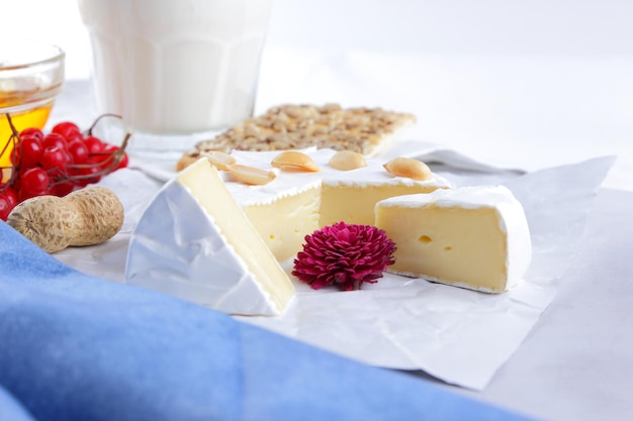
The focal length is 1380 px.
the seeded cracker z distance from camera	23.2 inches
distance from the triangular cheese slice at <206, 248> to the seeded cracker at <309, 130>	7.4 inches
the point at <553, 306> to the point at <325, 283> straight line	2.8 inches
the point at <271, 350> z-depth	13.9 inches
the triangular cheese slice at <206, 248> range from camera	16.1 inches
the point at <187, 186> z-depth	16.1 inches
distance camera to the point at <553, 306>	16.8 inches
distance between the point at <271, 350> and the point at <187, 186>	3.0 inches
